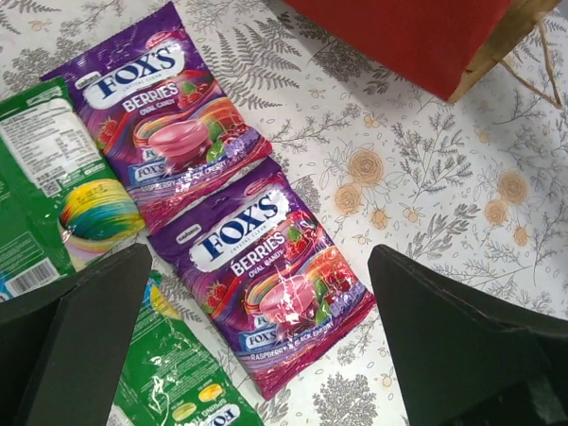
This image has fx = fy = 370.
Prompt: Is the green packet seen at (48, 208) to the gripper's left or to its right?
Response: left

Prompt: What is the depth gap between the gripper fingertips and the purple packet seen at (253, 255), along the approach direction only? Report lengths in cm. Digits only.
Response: 9.0

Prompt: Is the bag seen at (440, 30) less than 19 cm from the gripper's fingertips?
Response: No.

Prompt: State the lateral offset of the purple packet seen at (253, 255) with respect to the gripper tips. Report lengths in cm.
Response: left 0.8

